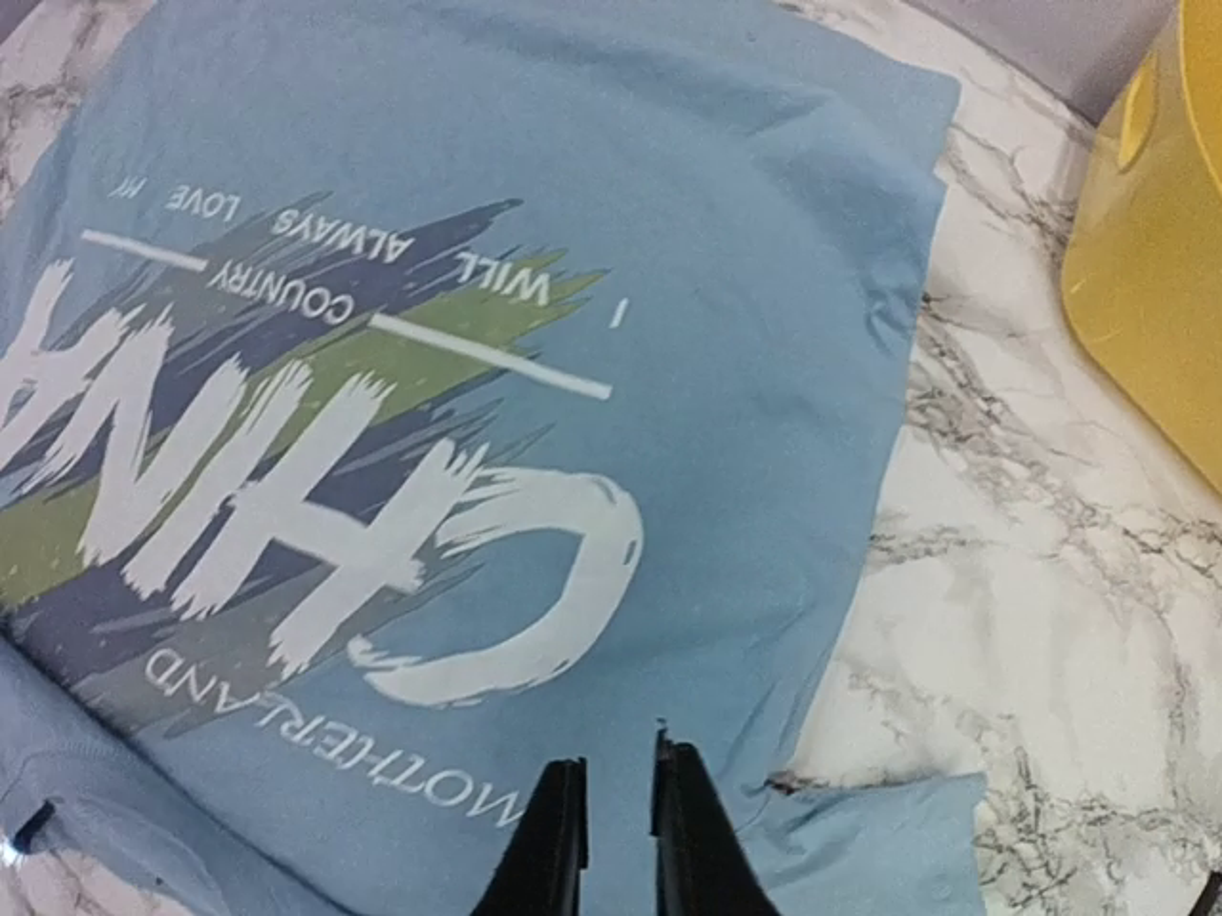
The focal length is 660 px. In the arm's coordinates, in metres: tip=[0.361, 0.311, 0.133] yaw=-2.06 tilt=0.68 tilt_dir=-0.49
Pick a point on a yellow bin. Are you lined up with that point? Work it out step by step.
Yellow bin: at (1142, 258)
Spot straight below the gripper: (601, 688)
Error right in the image ≈ 0.205 m
Error up in the image ≈ 0.137 m
Image right, in the arm's axes = (cos(yaw), sin(yaw)) = (cos(-2.06), sin(-2.06)) = (-0.470, -0.883)
Image up, in the arm's axes = (-sin(yaw), cos(yaw)) = (0.883, -0.470)
Move = error right * image right + error up * image up = 0.205 * (-0.470, -0.883) + 0.137 * (0.883, -0.470) = (0.025, -0.245) m
Goal = tip + move = (0.361, 0.311) + (0.025, -0.245) = (0.386, 0.066) m
Length of the move = sqrt(0.025^2 + (-0.245)^2) = 0.246 m
Lined up (within 0.02 m)? 0.246 >= 0.02, so no
